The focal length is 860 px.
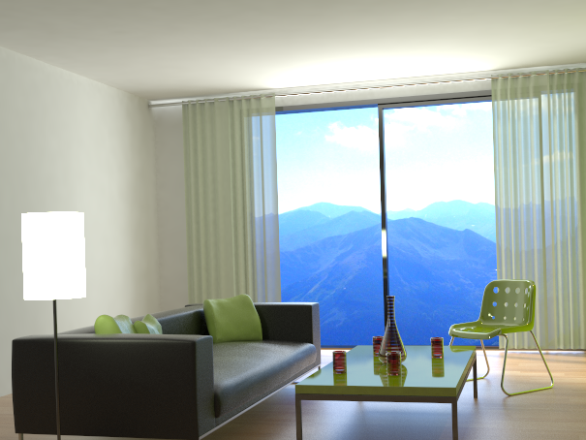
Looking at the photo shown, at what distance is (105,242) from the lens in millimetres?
7994

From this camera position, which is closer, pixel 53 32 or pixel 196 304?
pixel 53 32

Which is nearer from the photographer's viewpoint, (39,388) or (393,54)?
(39,388)

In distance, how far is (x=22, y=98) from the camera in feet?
22.2

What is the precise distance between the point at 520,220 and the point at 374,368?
12.2 ft

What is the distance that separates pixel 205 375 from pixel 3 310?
281 cm

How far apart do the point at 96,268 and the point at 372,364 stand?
143 inches

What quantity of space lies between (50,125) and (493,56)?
151 inches

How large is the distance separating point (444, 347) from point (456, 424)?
63.3 inches

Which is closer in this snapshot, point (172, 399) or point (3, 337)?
point (172, 399)

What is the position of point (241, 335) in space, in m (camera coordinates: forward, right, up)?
(6.19, -0.37, -0.84)

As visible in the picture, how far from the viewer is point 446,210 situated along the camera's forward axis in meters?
14.5

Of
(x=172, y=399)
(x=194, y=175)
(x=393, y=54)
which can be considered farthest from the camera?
(x=194, y=175)

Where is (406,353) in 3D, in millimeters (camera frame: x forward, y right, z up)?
(5010, 661, -779)

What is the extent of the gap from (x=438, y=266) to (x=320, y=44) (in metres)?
8.29

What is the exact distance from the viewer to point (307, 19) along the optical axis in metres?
6.08

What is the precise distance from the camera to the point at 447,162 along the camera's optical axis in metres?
14.5

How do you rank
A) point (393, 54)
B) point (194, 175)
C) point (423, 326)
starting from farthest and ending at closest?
1. point (423, 326)
2. point (194, 175)
3. point (393, 54)

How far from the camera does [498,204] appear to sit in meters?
8.15

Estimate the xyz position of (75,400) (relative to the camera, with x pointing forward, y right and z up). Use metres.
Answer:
(4.21, -1.08, -0.90)

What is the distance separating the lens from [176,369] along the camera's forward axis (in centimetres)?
408

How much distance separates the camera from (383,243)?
8552 mm

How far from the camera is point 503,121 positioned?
8114 mm
